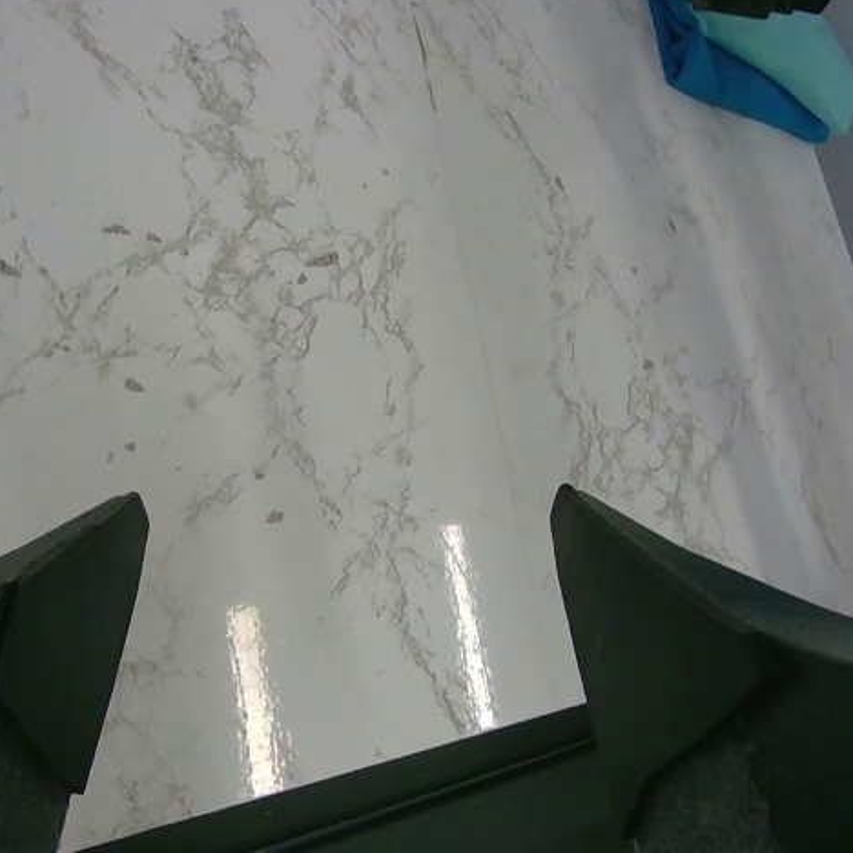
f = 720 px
i need the depth for the marble near (325, 265)
Reply in plain English.
Answer: Approximately 45.4 centimetres.
In which direction and by how much should the end effector translate sideways to align with the marble near (325, 265)? Reply in plain English.
Answer: It comes to 1.5 centimetres left.
